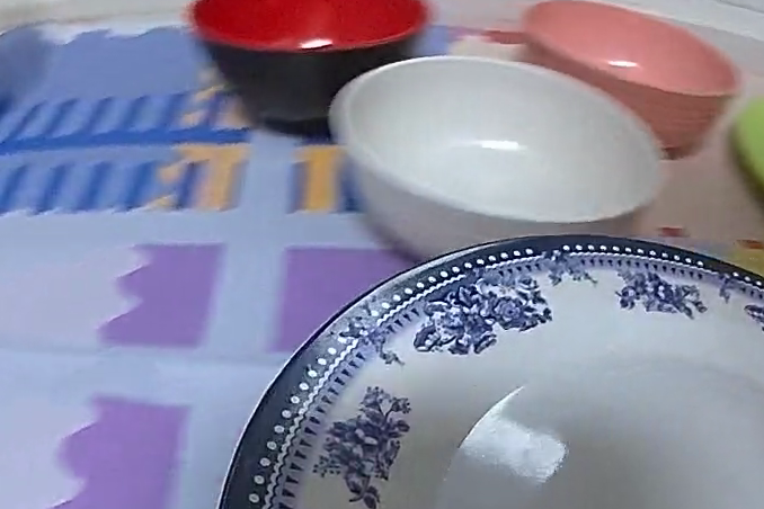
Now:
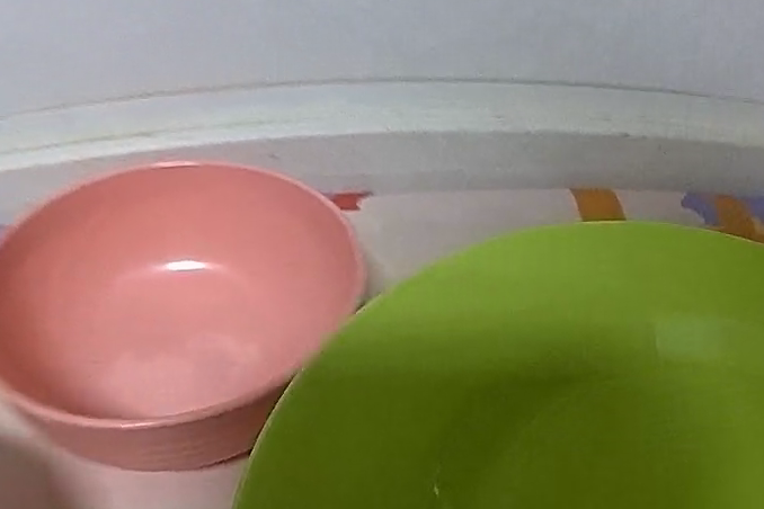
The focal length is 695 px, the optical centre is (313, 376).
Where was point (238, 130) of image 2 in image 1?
[614, 2]
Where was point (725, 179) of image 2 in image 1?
out of view
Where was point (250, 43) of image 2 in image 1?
out of view
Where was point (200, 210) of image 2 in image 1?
[619, 32]
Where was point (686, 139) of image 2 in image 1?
out of view
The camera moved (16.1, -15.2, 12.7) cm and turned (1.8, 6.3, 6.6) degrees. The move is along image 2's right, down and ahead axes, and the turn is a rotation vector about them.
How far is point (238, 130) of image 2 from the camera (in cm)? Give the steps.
In image 1: (614, 2)
Lens distortion: too large to triangulate
Depth by eye ≈ 28.4 cm
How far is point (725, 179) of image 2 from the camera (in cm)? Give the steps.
In image 1: out of view, so can't triangulate
Depth by eye ≈ 31.4 cm
